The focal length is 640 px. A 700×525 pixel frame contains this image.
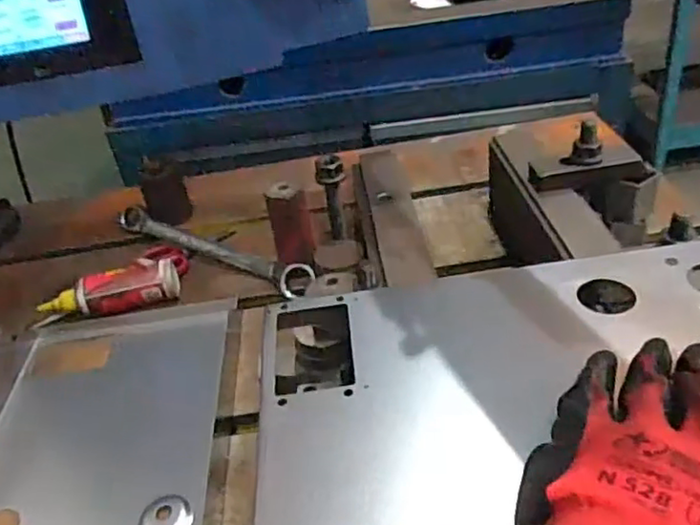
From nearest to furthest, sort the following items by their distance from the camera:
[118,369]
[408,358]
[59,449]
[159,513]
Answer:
[408,358] → [159,513] → [59,449] → [118,369]

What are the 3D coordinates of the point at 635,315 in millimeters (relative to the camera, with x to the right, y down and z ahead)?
(163, 30, 366)

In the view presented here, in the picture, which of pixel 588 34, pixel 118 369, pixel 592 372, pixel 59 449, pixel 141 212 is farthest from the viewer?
pixel 588 34

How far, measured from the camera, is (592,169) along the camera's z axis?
0.556 meters

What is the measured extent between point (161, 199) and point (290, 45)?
0.808ft

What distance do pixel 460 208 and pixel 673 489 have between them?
1.598 ft

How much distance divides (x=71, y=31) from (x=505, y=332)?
544 millimetres

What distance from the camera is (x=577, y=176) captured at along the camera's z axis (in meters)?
0.565

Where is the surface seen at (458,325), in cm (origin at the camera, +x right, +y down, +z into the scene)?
(6.5, 3.7, 37.9)

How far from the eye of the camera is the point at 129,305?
0.616 metres

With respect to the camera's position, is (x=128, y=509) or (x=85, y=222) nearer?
(x=128, y=509)

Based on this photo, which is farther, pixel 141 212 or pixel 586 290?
pixel 141 212

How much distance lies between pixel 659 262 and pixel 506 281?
0.306ft

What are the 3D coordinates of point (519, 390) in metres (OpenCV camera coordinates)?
(0.090, 0.068, 0.338)

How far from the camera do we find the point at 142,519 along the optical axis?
1.443 feet

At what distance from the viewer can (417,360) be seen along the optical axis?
1.184 ft

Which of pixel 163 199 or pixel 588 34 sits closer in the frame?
pixel 163 199

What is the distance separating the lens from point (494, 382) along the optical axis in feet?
1.128

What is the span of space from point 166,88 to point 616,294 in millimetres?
506

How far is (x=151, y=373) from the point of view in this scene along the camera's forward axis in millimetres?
559

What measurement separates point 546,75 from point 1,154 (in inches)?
37.76

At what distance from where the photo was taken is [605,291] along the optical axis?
0.383 metres

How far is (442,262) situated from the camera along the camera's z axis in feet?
2.062
